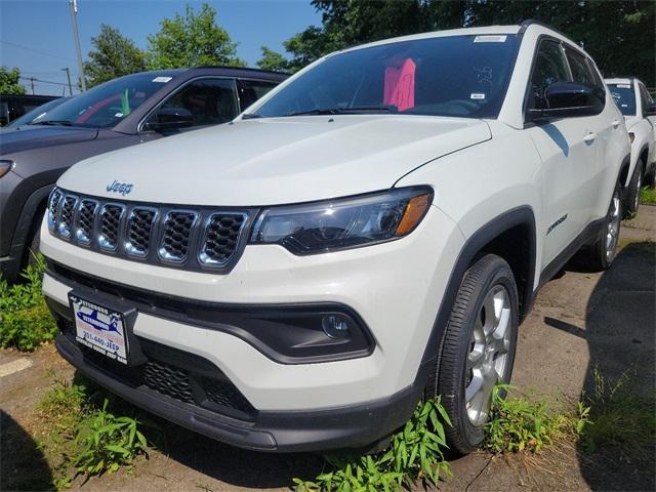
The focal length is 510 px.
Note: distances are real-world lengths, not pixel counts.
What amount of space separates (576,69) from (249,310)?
3348 mm

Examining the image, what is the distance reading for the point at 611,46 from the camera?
57.1 feet

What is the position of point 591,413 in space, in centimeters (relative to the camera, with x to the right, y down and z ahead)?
(123, 78, 235)

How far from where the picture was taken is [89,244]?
2.00 metres

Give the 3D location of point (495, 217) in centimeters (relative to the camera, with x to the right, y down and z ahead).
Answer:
(65, -11, 196)

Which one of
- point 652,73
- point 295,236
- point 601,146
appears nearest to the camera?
point 295,236

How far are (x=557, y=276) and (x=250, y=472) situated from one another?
3.26m

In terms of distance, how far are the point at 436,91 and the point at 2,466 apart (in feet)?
8.73

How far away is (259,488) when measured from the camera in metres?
1.99

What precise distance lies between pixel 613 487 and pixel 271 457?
1359 mm

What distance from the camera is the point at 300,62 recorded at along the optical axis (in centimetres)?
2791

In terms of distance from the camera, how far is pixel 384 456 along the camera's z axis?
192 centimetres

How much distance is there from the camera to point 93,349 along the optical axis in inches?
77.1

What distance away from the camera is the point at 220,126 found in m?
2.96

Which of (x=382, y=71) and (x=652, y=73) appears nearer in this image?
(x=382, y=71)

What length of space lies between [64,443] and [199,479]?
698 millimetres

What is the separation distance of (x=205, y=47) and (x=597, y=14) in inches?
745

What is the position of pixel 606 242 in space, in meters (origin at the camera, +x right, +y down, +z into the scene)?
(2.31, -0.03, 4.20)

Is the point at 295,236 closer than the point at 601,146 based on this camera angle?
Yes

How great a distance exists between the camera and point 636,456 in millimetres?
2098

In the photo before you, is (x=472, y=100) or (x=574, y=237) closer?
(x=472, y=100)

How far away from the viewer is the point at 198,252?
1.62 metres

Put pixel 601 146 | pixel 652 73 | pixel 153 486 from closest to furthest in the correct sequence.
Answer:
pixel 153 486, pixel 601 146, pixel 652 73
